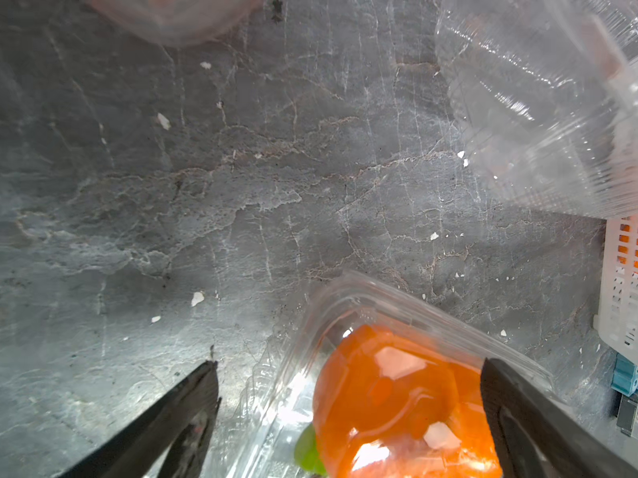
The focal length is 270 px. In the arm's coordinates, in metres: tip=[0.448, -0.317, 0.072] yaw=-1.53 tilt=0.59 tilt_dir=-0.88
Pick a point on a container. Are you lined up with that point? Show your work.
Container: at (356, 304)
Going straight down, the gripper lands at: (303, 319)
Offset right in the picture ≈ 0.031 m
Offset up in the picture ≈ 0.002 m
Picture right, in the arm's axes = (cos(yaw), sin(yaw)) = (cos(-1.53), sin(-1.53)) = (0.041, -0.999)
Picture up, in the arm's axes = (-sin(yaw), cos(yaw)) = (0.999, 0.041)
Move = offset right × picture right + offset up × picture up = 0.031 × (0.041, -0.999) + 0.002 × (0.999, 0.041) = (0.003, -0.031) m
New position = tip + move = (0.448, -0.317) + (0.003, -0.031) = (0.451, -0.348) m
Distance to move = √(0.003² + (-0.031)²) = 0.031 m
Lined up (within 0.02 m)? 0.031 ≥ 0.02, so no
